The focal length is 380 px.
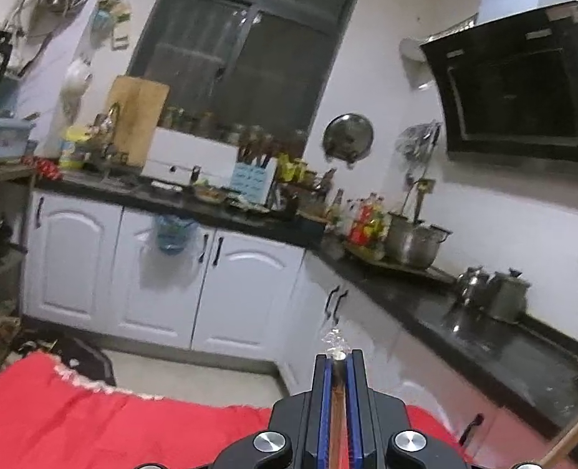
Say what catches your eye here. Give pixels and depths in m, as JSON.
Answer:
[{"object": "red cloth", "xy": [84, 441], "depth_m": 0.398}]

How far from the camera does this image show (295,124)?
7.402ft

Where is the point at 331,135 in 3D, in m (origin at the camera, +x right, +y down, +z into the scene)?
(0.239, -0.586, 2.206)

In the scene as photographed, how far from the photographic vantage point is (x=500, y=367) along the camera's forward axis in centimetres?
65.1

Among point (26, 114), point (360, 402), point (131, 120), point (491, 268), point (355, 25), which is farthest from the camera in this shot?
point (355, 25)

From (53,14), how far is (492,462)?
2.33 meters

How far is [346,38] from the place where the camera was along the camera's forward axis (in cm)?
215.5

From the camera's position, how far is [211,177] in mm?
2102

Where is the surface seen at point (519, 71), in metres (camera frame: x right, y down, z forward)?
(0.788, -0.608, 1.101)

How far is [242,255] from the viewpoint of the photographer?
166.6 centimetres

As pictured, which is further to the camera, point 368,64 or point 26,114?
point 368,64

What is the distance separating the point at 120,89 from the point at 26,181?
791 millimetres

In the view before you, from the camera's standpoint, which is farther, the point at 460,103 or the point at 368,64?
the point at 368,64

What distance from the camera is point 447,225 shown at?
66.93 inches

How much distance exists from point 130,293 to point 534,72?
1811 mm

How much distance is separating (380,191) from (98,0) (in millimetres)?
1980

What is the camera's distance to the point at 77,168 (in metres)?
1.80

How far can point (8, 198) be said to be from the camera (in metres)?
1.32
